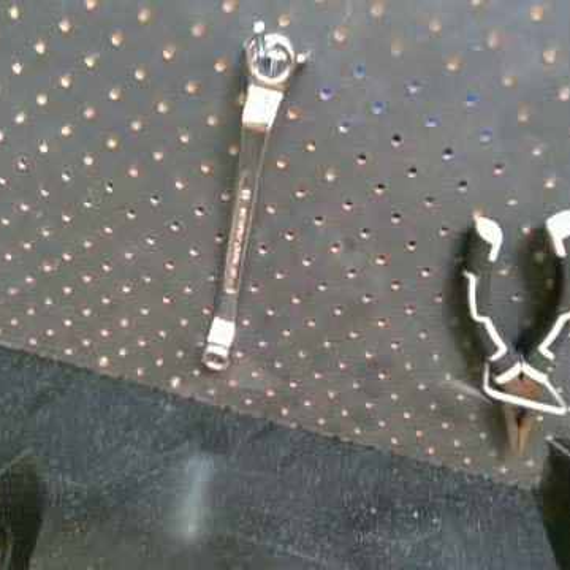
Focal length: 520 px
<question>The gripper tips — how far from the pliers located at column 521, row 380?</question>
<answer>23.3 centimetres.</answer>
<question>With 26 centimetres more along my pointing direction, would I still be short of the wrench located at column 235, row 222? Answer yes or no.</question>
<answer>No.</answer>
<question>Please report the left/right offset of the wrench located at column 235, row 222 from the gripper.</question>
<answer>3.6 centimetres left.</answer>
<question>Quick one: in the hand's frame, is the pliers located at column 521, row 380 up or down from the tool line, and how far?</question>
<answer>10.0 centimetres down.</answer>
